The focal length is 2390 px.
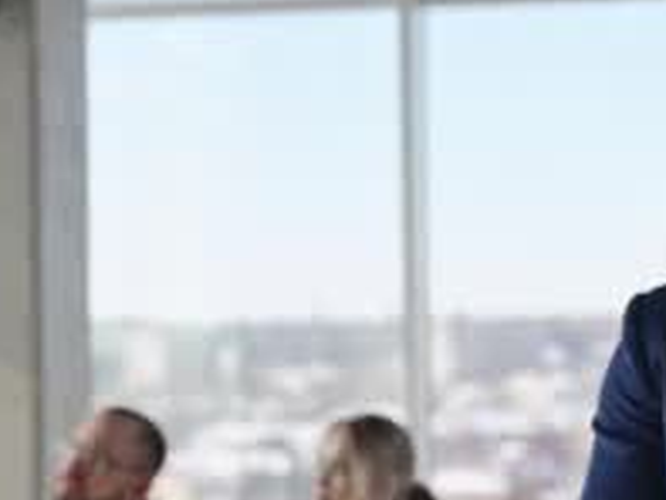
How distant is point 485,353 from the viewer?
33.7ft

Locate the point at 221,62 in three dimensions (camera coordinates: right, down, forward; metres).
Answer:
(-0.48, -0.81, 10.48)

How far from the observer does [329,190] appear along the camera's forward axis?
34.1 feet

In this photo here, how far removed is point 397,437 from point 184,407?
413 centimetres

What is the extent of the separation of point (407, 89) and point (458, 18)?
372mm

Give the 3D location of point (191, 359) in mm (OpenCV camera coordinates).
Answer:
(-626, 486, 10630)

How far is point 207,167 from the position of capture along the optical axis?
34.5 ft

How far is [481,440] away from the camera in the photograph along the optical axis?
10.4 metres

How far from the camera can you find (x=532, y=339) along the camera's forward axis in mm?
10218

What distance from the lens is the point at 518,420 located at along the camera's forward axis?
33.9ft

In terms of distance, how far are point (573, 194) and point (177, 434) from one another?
6.81 feet

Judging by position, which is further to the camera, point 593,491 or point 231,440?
point 231,440

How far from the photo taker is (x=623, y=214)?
33.0ft

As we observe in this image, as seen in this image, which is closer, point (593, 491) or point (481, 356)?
point (593, 491)

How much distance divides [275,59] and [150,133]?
2.10ft

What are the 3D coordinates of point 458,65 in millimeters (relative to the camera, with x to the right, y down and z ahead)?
(535, -787, 10263)

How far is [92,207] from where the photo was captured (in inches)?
415

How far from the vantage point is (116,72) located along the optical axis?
1054 cm

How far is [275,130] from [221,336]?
37.3 inches

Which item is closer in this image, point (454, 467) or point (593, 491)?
point (593, 491)

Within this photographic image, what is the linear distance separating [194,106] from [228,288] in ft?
2.65
